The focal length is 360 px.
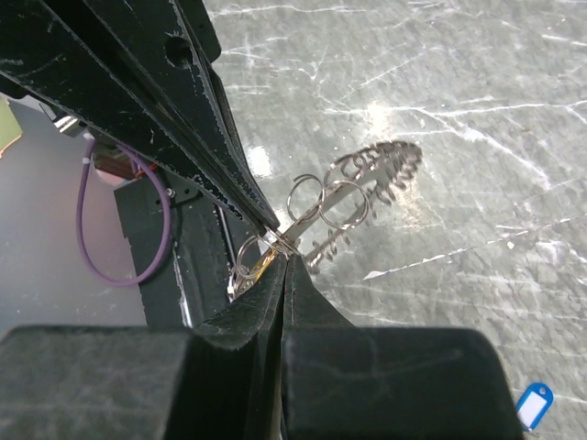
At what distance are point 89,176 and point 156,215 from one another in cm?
11.8

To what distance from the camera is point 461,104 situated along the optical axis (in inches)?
15.42

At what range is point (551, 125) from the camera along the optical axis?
370mm

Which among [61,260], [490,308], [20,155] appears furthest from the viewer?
[20,155]

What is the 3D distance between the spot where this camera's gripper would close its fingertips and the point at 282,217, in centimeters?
26.8

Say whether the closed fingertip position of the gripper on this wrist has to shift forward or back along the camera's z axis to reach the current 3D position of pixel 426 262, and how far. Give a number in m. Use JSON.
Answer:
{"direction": "forward", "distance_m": 0.227}

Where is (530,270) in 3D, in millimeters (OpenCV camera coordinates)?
(229, 52, 355)

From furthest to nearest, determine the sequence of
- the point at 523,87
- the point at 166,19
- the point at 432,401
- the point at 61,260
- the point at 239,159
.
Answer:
the point at 61,260 → the point at 523,87 → the point at 239,159 → the point at 166,19 → the point at 432,401

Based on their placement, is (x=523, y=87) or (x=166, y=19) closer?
(x=166, y=19)

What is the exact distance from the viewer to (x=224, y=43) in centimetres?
46.4

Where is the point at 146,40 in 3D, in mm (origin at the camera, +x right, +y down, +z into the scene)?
(-42, -49, 98)

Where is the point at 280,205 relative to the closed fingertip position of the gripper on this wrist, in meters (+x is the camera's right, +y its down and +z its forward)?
(-0.018, -0.033, 0.269)

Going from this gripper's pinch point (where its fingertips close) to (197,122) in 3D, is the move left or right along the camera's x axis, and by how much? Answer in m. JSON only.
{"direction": "left", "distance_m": 0.028}

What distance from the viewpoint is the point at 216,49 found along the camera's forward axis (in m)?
0.164

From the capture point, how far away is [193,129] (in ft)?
0.390

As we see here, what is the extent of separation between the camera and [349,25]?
0.432 m

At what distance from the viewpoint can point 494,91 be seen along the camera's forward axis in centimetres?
38.7

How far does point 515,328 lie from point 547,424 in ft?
0.292

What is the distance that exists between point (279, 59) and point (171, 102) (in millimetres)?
371

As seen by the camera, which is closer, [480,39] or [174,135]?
[174,135]

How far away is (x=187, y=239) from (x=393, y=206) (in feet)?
0.799

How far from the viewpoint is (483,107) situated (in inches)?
15.21

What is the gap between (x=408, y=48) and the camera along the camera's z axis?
0.413 meters

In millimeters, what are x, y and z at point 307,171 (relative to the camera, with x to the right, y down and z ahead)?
(9, -53, 417)

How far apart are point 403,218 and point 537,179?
140 millimetres

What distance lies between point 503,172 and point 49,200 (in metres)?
0.559

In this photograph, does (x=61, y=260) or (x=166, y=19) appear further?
(x=61, y=260)
